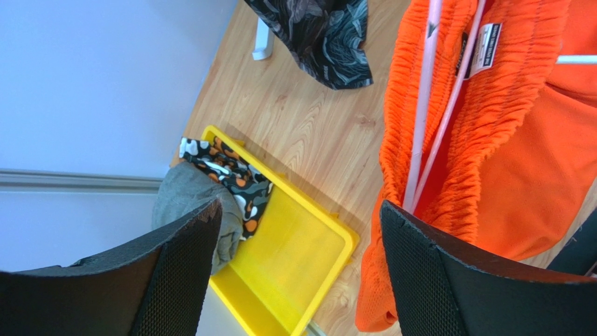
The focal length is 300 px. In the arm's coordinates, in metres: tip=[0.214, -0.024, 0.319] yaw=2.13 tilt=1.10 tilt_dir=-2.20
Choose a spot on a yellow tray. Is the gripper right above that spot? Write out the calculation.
Yellow tray: at (301, 266)
Where the gripper would land: (439, 206)
Error right in the image ≈ -0.221 m
Error up in the image ≈ -0.107 m
Image right, in the arm's axes = (cos(yaw), sin(yaw)) = (cos(2.13), sin(2.13)) = (-0.531, 0.848)
Image up, in the arm's axes = (-sin(yaw), cos(yaw)) = (-0.848, -0.531)
Move = error right * image right + error up * image up = -0.221 * (-0.531, 0.848) + (-0.107) * (-0.848, -0.531) = (0.208, -0.131) m
Goal = tip + move = (0.214, -0.024) + (0.208, -0.131) = (0.422, -0.155) m
Length of the move = sqrt(0.208^2 + (-0.131)^2) = 0.246 m
Lined up (within 0.02 m)? 0.246 >= 0.02, so no
